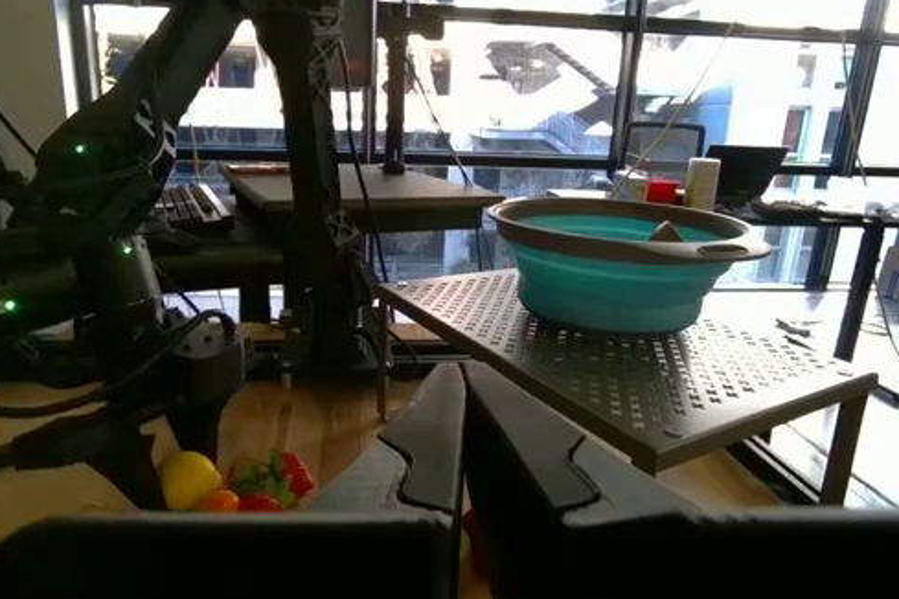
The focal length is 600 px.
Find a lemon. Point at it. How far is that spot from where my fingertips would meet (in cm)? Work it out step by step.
Where the fingertips would meet: pixel (470, 380), depth ≈ 10.9 cm
Lemon: pixel (190, 476), depth ≈ 42.0 cm
Ahead = object depth − fingertip depth = 42.0 − 10.9 = 31.1 cm
Right of the fingertips ≈ -16.9 cm
Down from the fingertips ≈ 12.2 cm
Total distance = √(ahead² + right² + down²) = √(31.1² + (-16.9)² + 12.2²) = 37.4 cm
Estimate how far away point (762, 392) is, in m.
0.357
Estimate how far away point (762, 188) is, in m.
2.528
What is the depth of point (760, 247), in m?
0.400
